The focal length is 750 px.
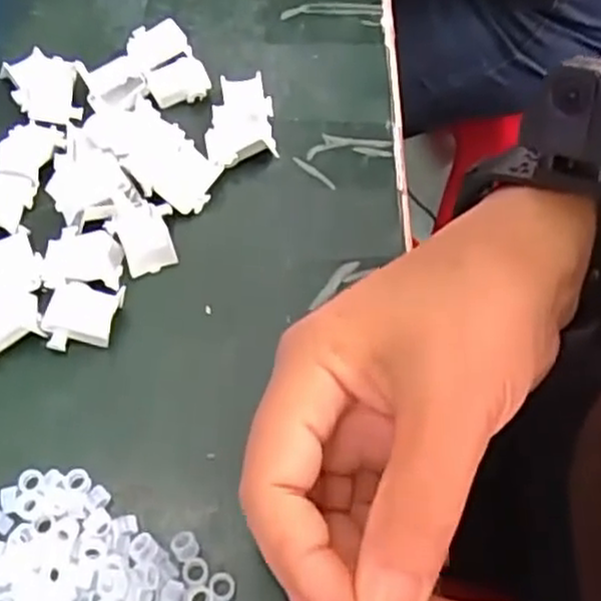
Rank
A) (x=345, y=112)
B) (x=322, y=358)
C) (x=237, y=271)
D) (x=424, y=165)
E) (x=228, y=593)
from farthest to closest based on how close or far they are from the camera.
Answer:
(x=424, y=165) > (x=345, y=112) > (x=237, y=271) > (x=228, y=593) > (x=322, y=358)

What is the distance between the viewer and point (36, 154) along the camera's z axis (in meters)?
0.343

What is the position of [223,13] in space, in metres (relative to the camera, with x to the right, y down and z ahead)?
(-0.044, -0.164, 0.409)

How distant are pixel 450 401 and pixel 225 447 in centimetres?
10.7

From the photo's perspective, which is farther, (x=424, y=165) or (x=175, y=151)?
(x=424, y=165)

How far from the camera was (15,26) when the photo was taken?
394 millimetres

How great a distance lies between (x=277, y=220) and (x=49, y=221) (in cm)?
10.3

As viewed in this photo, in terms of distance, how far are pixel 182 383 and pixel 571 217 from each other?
15.6 cm

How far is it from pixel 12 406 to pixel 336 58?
0.240 metres

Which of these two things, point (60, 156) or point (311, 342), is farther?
point (60, 156)

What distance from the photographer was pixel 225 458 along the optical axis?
0.926 ft

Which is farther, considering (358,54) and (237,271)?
(358,54)

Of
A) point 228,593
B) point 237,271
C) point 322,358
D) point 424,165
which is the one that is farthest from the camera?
point 424,165

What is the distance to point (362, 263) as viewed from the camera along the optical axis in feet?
1.079

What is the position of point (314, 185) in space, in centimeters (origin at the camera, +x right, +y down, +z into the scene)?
(0.6, -5.4, 34.9)

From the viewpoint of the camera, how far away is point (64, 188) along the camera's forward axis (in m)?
0.329

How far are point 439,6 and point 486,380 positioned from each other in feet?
1.897

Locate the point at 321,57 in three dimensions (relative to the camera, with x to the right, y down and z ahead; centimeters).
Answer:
(1.1, -13.2, 39.3)

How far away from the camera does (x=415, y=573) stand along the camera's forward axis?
0.201 meters

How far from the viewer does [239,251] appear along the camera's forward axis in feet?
1.090

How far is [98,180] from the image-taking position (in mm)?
326

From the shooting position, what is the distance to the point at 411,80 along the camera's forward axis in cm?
72.9

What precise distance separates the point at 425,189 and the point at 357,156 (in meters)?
1.034
